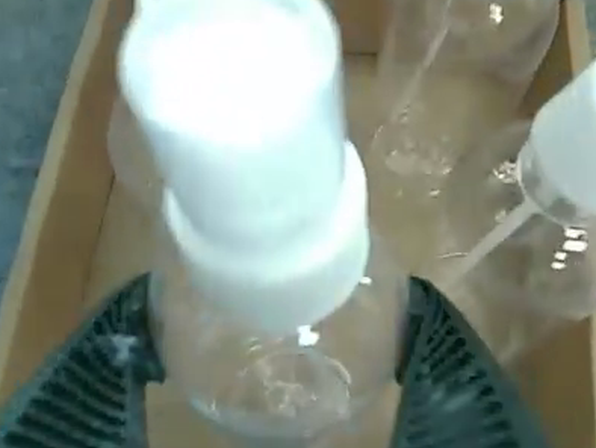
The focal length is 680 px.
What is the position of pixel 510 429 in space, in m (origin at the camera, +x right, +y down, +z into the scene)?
(0.027, 0.026, 0.089)

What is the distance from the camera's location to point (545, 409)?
192 mm

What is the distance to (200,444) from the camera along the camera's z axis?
0.661ft

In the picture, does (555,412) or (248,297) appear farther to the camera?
(555,412)

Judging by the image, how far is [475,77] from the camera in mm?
165

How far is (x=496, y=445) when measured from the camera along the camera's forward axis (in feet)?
0.286

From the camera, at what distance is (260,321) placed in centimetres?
9.4

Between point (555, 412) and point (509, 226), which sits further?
point (555, 412)

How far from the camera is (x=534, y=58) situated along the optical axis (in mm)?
160

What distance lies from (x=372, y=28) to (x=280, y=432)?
0.163 meters

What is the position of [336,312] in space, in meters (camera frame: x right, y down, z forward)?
(0.006, 0.013, 0.100)

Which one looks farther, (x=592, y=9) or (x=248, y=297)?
(x=592, y=9)

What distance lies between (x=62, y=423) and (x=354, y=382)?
0.042 metres

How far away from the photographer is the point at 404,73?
17.9cm

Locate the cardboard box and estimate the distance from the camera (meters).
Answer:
(52, 261), 0.191 meters

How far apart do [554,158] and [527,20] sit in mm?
51

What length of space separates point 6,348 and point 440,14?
0.131 m

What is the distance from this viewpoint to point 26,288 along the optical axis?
6.99 inches
